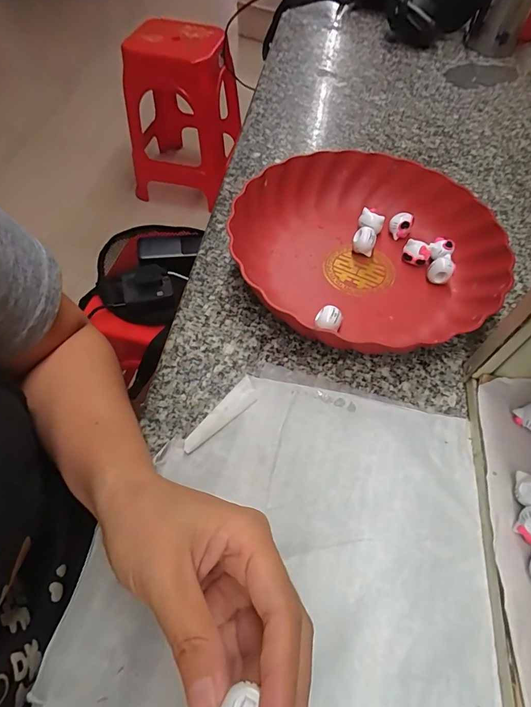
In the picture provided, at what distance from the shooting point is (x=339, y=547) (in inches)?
9.06

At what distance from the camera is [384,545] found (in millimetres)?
232

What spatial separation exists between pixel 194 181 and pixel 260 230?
1463mm

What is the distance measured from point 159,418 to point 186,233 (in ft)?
1.699

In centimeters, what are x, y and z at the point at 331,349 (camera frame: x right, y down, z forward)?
(5.6, -0.3, 31.9)

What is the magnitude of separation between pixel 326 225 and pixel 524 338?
0.239 meters

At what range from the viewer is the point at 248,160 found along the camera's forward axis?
488 millimetres

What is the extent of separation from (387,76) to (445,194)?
0.388 m

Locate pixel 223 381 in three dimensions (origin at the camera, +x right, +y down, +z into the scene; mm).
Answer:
(-33, 23, 303)

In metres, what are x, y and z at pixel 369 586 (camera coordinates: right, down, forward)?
(0.062, 0.138, 0.218)

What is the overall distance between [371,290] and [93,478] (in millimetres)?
275

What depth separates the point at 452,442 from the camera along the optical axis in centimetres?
27.1

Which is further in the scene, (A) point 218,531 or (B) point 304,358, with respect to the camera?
(B) point 304,358

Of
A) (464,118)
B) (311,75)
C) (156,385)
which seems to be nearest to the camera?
(156,385)

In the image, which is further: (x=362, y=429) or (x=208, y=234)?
(x=208, y=234)

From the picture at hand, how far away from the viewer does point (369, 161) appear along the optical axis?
16.10 inches

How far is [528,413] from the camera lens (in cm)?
25.3

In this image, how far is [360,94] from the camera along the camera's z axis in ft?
1.988

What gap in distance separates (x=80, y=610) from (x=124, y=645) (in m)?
0.032

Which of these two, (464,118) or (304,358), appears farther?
(464,118)

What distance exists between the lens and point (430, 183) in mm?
393

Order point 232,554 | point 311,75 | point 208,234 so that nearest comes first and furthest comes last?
point 232,554, point 208,234, point 311,75

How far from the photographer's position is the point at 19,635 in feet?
0.702
